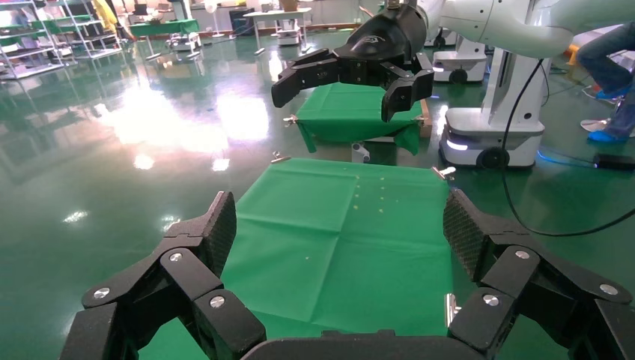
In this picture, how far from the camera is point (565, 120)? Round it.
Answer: Close to 290 cm.
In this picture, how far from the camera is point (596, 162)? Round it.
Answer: Close to 221 cm.
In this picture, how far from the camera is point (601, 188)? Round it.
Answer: Close to 200 cm.
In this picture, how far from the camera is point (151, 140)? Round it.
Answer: Close to 300 cm.
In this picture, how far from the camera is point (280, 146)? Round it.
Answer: Close to 284 cm.
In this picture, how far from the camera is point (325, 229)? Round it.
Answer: Close to 84 cm.
